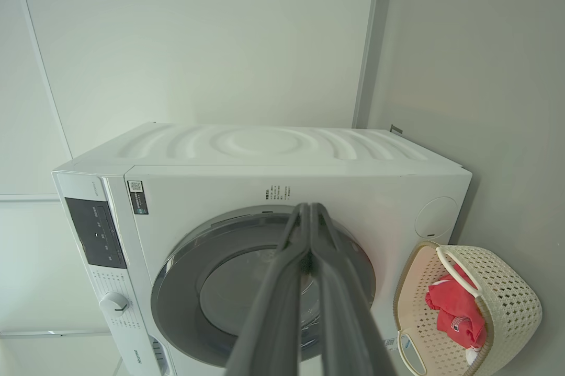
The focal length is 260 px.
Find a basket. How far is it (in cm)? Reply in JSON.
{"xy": [506, 299], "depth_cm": 36.0}
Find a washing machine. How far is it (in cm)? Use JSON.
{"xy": [181, 195], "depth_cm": 40.9}
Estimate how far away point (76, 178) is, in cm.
37.9
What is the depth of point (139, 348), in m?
0.545
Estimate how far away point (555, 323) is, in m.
0.374
